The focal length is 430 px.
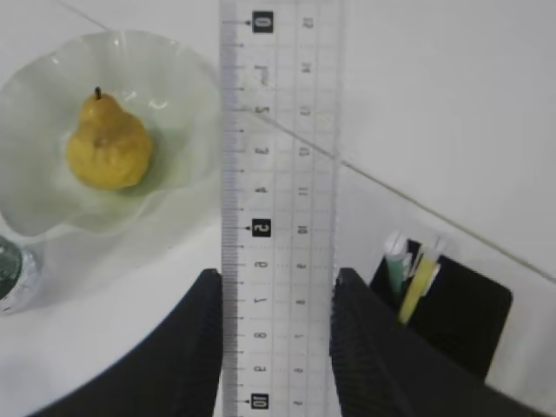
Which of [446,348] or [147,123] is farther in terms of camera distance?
[147,123]

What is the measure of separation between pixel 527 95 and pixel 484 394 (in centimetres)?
43.2

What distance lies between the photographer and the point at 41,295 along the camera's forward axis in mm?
368

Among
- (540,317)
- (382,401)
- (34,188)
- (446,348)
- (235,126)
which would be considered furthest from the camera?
(34,188)

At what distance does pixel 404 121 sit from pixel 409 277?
200 millimetres

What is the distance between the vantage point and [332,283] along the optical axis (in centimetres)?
11.7

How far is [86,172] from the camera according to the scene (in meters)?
0.36

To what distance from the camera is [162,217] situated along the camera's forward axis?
389 millimetres

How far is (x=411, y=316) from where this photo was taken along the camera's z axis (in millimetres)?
258

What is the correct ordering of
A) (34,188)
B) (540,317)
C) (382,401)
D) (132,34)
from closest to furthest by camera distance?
(382,401)
(540,317)
(34,188)
(132,34)

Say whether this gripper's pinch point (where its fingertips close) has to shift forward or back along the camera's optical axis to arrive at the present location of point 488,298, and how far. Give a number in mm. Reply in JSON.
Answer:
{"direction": "forward", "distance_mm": 125}

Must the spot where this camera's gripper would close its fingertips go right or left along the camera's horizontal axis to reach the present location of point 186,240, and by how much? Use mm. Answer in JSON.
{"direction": "left", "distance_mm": 81}

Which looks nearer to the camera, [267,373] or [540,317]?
[267,373]

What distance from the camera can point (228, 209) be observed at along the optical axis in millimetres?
111

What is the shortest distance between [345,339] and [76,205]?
14.23 inches

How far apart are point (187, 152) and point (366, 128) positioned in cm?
17.5

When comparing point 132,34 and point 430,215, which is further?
point 132,34

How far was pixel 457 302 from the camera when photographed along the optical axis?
0.25 m

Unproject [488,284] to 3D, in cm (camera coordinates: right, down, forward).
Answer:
(12.1, 5.4, 24.9)

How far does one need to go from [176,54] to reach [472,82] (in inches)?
11.50

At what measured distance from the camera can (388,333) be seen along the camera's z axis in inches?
3.28

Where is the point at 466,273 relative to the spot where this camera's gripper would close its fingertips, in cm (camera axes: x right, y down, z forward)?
(11.1, 2.3, 13.3)

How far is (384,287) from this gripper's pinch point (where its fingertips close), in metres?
0.16

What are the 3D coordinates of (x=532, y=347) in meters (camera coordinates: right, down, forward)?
(0.189, 0.116, 0.321)

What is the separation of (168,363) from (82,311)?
1.076ft

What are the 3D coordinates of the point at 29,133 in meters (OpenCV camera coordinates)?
(-0.239, -0.056, 0.410)

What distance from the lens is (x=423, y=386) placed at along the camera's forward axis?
0.217 feet
